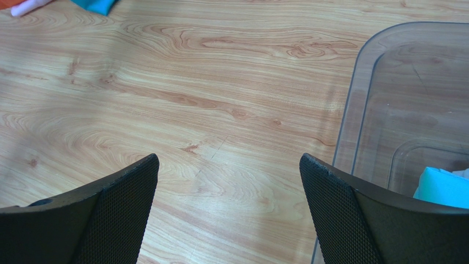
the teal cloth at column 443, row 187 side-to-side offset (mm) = 157 right
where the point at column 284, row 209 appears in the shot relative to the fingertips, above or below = below
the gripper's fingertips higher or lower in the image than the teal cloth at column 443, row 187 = higher
